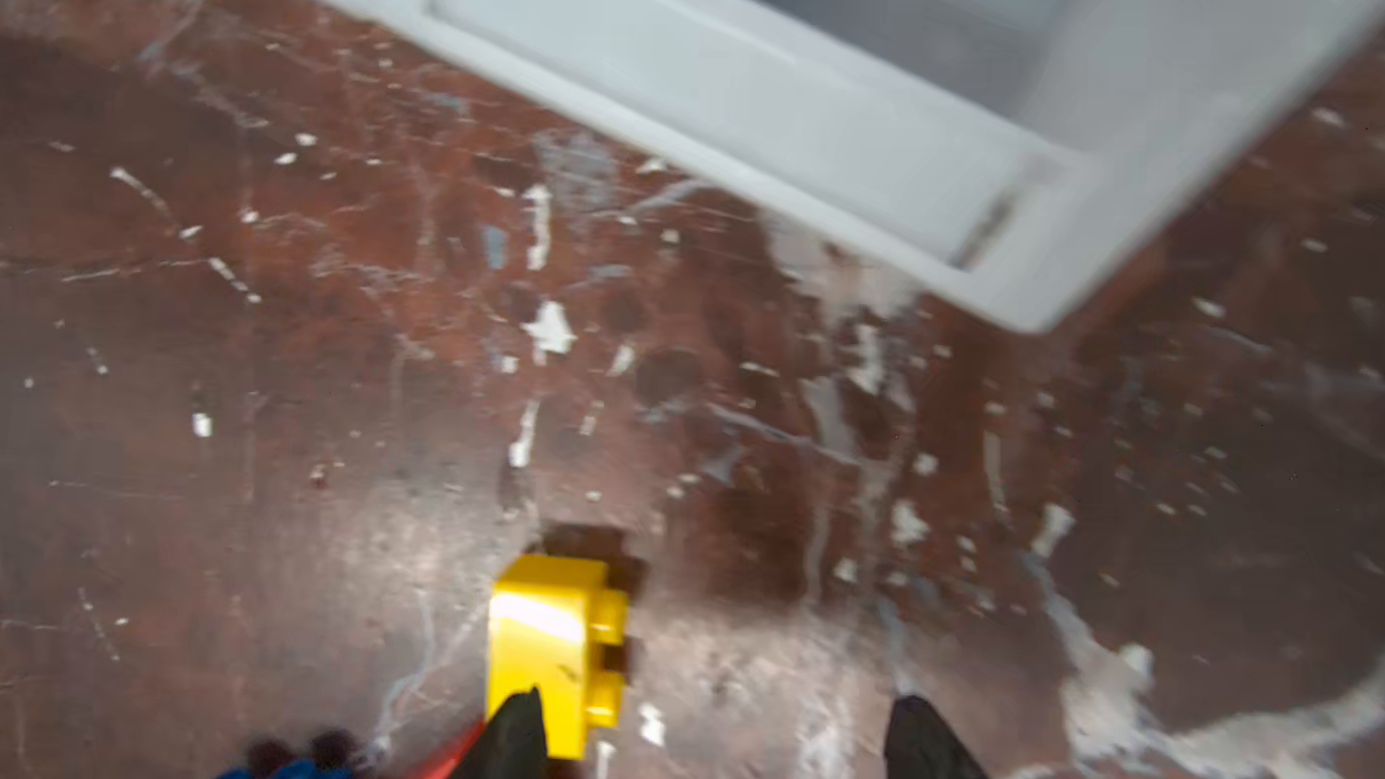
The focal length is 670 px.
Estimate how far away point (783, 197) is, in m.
0.104
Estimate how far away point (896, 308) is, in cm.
13.5
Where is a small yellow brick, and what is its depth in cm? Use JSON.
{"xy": [549, 638], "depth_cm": 12.9}
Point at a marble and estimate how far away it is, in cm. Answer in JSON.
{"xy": [188, 359], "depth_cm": 15.0}
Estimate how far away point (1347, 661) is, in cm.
13.0
